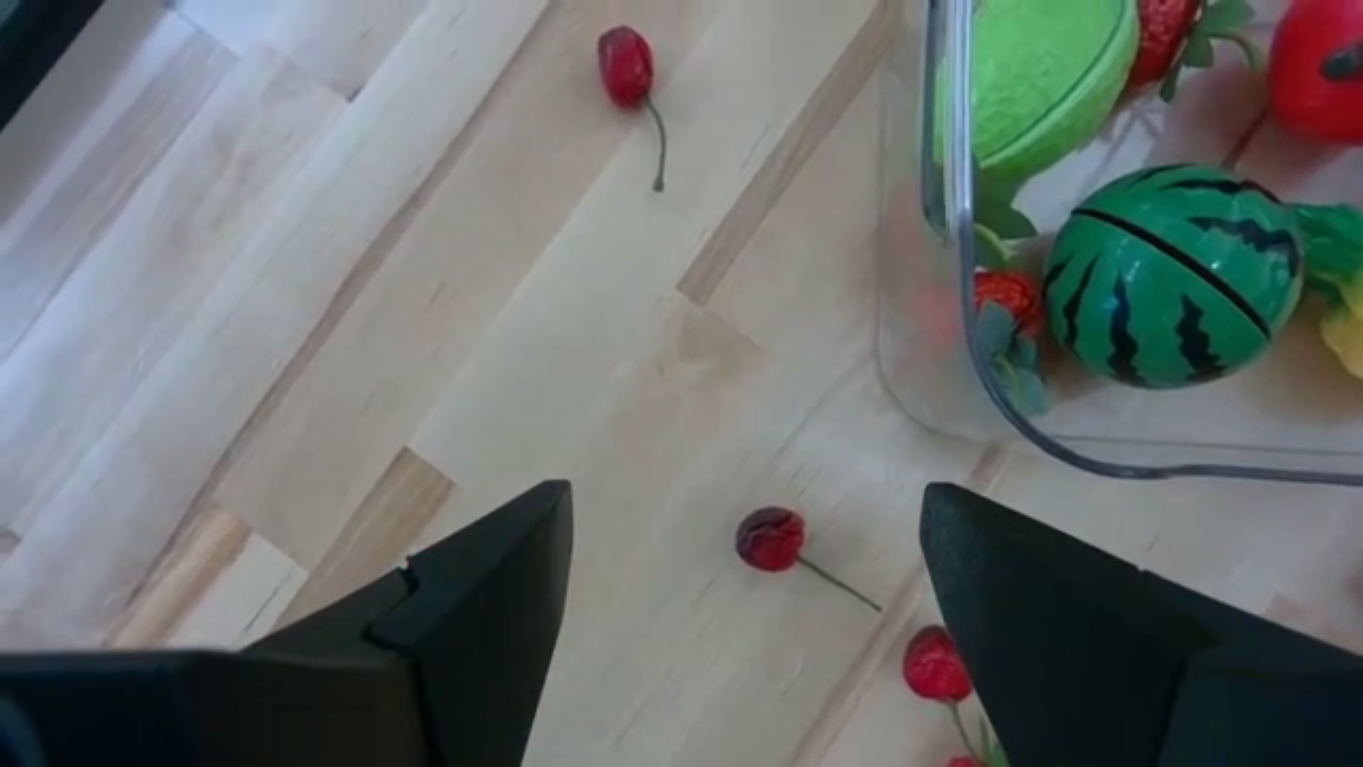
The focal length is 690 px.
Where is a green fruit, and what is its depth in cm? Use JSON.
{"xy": [1172, 286], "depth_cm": 17.5}
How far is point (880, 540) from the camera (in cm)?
22.7
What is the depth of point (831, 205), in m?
0.24
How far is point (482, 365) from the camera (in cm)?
23.3
